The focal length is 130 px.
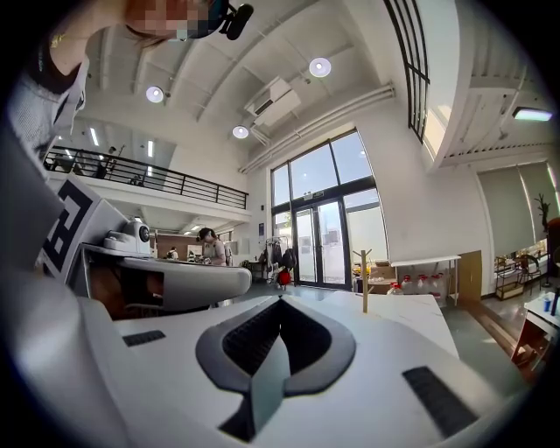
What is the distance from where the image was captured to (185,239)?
7104 mm

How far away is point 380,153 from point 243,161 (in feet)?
17.447

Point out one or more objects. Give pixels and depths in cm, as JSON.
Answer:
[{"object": "mug tree", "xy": [366, 281], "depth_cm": 51.8}]

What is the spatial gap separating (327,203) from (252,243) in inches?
122.78

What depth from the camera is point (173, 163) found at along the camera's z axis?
11.315 ft

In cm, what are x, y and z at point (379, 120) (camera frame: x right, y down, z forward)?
(254.2, -277.3, 241.2)

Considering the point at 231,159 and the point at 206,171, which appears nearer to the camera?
the point at 206,171

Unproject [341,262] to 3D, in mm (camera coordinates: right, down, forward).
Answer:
(1521, 931, 3132)

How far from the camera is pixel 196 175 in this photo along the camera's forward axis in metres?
4.007

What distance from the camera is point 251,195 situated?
5.391 metres

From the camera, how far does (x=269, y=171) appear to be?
5.070 metres

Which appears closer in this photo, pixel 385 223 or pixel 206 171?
pixel 385 223

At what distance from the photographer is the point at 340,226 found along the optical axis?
325.2 cm

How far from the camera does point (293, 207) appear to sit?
425.5cm

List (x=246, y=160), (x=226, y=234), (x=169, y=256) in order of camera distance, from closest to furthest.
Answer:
(x=169, y=256), (x=246, y=160), (x=226, y=234)

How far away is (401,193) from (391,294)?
2.034 metres

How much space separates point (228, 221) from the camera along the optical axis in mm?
5562

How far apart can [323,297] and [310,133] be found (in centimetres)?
474.1
